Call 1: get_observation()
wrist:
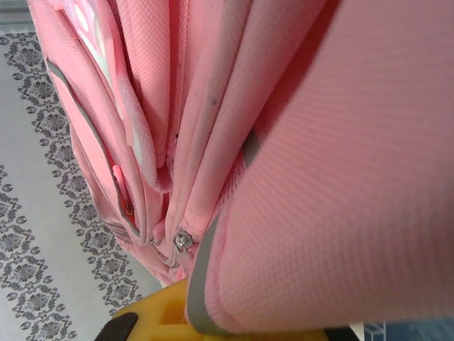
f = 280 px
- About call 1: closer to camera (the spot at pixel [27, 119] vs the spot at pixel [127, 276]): spot at pixel [27, 119]
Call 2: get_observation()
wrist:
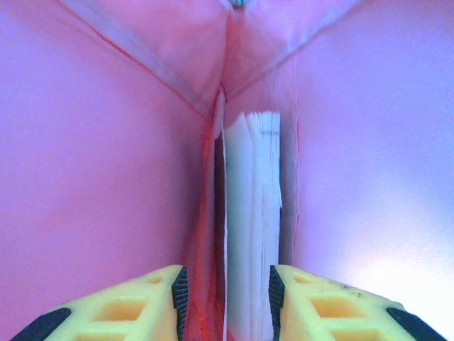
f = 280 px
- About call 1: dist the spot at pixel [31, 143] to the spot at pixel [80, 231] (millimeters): 180
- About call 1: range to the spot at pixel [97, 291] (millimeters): 549
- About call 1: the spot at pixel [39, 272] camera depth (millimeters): 503
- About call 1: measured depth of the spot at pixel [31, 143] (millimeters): 497
